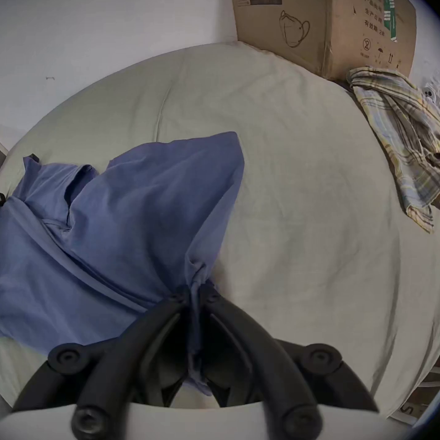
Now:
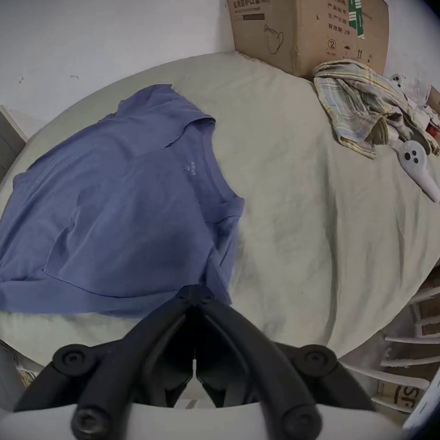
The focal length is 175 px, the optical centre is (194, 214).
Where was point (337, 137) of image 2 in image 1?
[404, 204]
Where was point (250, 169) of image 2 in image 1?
[310, 298]
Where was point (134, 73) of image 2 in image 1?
[119, 70]
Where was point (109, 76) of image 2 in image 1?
[90, 76]
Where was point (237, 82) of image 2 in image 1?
[258, 86]
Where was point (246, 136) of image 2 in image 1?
[301, 214]
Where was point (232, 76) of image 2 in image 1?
[247, 75]
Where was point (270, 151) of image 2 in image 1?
[338, 251]
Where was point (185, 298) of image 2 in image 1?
on the gripper
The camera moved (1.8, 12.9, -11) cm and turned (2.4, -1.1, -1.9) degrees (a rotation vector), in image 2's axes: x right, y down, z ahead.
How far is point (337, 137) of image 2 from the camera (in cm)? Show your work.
Same point in image 1: (404, 204)
Lens distortion: too large to triangulate
Depth ≈ 21.5 cm
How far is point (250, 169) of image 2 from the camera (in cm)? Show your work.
Same point in image 1: (310, 298)
Lens distortion: too large to triangulate
Depth ≈ 21.2 cm
